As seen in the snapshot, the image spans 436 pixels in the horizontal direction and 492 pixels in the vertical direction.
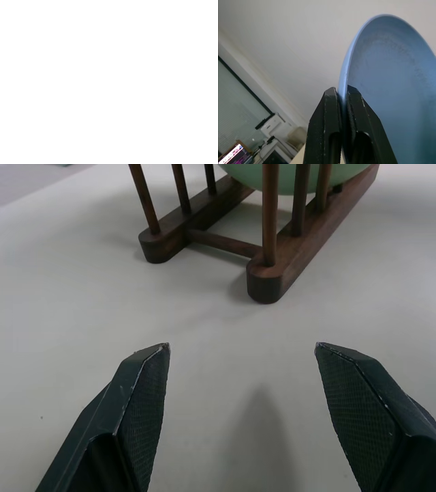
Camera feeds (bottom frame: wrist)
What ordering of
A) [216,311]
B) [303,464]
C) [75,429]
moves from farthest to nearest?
1. [216,311]
2. [303,464]
3. [75,429]

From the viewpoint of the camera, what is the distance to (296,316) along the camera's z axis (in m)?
0.158

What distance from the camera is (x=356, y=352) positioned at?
3.41 inches

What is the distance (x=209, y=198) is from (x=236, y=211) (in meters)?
0.032

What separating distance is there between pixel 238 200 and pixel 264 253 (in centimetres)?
13.7

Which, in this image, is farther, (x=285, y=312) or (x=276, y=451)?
(x=285, y=312)

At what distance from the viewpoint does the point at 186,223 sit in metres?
0.216

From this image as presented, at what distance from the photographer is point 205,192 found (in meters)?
0.247

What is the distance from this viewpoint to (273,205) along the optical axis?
0.138 meters

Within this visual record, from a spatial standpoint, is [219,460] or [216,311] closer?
[219,460]

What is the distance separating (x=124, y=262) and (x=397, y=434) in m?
0.213

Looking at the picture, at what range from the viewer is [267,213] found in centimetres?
14.2

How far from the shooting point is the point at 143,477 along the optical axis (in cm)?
6.9

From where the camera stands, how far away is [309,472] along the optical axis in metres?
0.099

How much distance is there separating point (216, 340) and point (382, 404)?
0.096 meters

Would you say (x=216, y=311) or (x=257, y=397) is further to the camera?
(x=216, y=311)

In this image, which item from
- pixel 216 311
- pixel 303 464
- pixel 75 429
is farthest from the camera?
pixel 216 311

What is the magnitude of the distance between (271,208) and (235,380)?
90 mm

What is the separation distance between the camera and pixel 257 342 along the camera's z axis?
5.80 inches

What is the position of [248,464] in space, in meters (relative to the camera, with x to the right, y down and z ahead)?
(0.012, 0.053, 0.105)

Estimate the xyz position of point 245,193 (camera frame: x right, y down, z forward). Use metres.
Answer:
(0.027, -0.137, 0.269)

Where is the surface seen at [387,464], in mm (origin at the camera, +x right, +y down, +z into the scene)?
(39, 31, 62)

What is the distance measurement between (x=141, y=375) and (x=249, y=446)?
61mm
